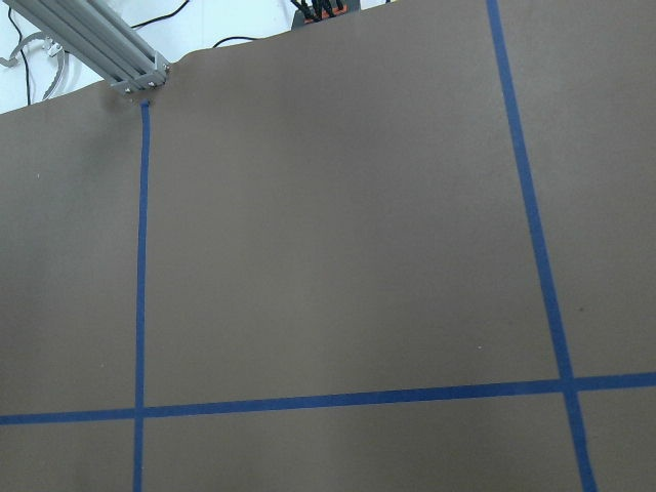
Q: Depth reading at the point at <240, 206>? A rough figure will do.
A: I'd say 0.50 meters.
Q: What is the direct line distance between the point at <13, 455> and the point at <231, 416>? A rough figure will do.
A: Somewhere around 0.26 meters.
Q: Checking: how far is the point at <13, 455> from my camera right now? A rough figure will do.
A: The depth is 0.51 meters.
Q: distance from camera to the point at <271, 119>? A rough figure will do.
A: Depth: 0.51 meters.
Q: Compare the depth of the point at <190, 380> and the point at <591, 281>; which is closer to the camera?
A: That's the point at <591, 281>.
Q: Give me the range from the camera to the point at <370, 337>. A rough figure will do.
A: Maybe 0.42 meters.
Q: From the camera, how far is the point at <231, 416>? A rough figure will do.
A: Close to 0.44 meters.
